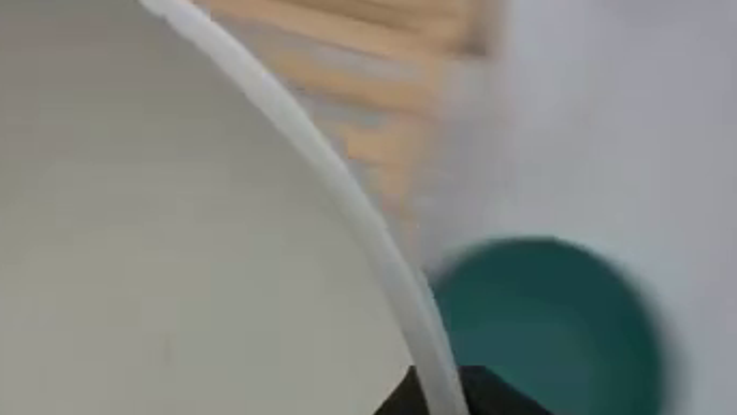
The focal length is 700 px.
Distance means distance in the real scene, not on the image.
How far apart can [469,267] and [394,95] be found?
0.417 feet

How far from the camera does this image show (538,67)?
0.52 m

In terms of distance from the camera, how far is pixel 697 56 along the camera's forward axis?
1.688ft

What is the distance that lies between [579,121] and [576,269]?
0.15 meters

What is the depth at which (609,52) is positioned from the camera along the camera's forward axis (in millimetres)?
522

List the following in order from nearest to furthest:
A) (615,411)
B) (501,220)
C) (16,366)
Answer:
(16,366), (615,411), (501,220)

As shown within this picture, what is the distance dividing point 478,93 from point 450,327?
0.621 ft

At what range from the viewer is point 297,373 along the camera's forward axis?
4.63 inches

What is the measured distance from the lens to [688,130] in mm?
494

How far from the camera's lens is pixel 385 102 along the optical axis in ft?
1.04

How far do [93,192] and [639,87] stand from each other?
0.47 m

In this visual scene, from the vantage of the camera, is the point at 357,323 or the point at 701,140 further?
the point at 701,140

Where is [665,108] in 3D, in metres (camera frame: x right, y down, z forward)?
(0.213, -0.070, 0.501)

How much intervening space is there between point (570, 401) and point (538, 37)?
10.71 inches

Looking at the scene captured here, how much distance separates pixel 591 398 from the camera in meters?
0.40

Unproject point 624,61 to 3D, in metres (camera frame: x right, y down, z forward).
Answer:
(0.188, -0.107, 0.518)

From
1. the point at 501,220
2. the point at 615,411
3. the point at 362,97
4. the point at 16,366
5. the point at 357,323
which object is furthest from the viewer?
the point at 501,220

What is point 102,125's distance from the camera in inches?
4.60

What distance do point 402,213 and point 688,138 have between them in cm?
21.0

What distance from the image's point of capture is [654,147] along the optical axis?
491 millimetres

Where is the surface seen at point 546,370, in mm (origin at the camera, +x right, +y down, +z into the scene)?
(109, 100, 415)

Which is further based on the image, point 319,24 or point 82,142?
point 319,24

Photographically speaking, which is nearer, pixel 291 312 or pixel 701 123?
pixel 291 312
